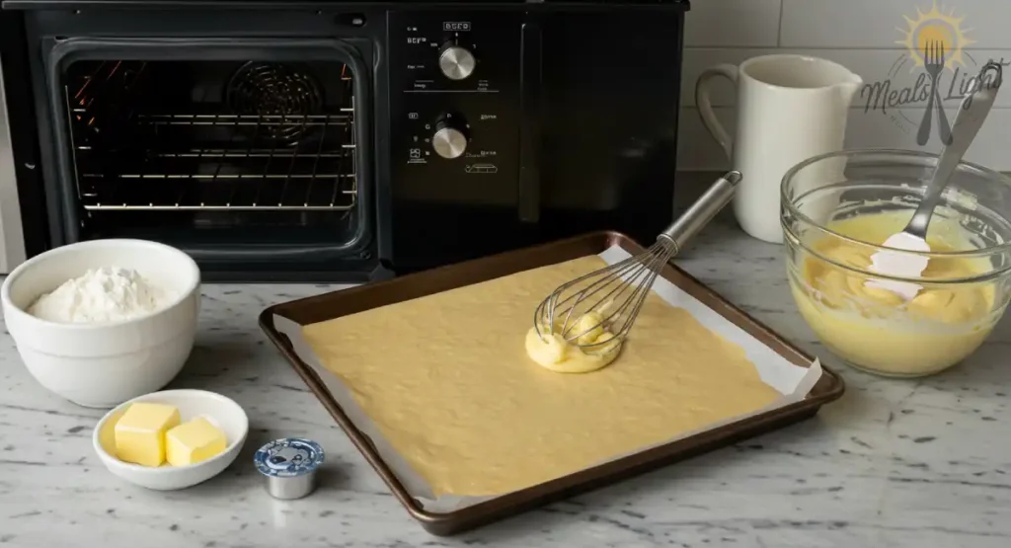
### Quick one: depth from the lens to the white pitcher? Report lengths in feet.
5.3 ft.

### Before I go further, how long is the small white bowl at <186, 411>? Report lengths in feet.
0.4 ft.

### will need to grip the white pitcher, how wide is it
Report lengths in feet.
0.5 ft.

